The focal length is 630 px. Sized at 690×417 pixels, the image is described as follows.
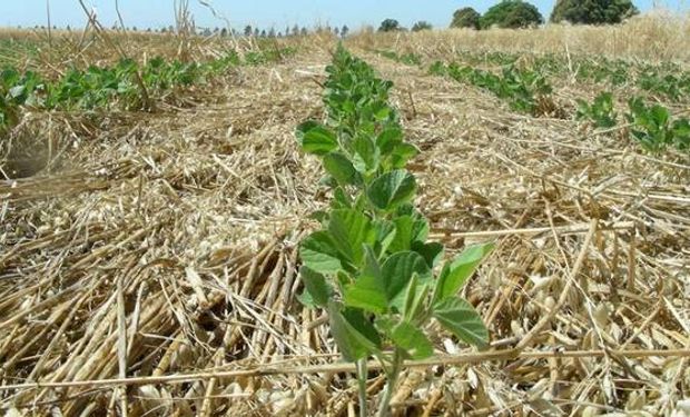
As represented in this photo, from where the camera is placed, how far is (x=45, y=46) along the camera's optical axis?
4.98 m

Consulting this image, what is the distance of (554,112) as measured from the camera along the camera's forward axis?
408cm

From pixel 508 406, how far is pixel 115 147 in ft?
7.34

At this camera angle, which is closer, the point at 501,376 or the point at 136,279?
the point at 501,376

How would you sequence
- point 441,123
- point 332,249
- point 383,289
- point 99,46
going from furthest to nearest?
point 99,46, point 441,123, point 332,249, point 383,289

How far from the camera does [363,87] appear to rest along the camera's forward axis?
10.0 ft

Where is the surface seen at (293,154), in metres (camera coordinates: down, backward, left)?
(-0.22, -2.50, 0.20)

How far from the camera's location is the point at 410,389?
1.08 meters

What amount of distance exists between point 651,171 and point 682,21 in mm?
13655

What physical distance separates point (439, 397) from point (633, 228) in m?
0.73

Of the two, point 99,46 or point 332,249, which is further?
point 99,46

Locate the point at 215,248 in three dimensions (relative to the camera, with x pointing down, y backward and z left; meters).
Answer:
(0.10, -1.58, 0.32)

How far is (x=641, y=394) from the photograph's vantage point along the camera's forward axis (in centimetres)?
105

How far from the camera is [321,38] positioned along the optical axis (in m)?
14.8

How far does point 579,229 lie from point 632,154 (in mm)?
1054

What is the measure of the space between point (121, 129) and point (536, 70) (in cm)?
498

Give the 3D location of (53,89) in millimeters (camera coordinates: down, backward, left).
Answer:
(-592, -3141, 1446)

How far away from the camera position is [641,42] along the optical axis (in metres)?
14.5

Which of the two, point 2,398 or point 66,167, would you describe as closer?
point 2,398

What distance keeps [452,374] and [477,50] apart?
15.9 meters

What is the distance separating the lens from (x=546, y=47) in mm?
18281

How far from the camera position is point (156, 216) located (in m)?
1.86

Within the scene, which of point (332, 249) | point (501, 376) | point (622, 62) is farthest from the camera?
point (622, 62)
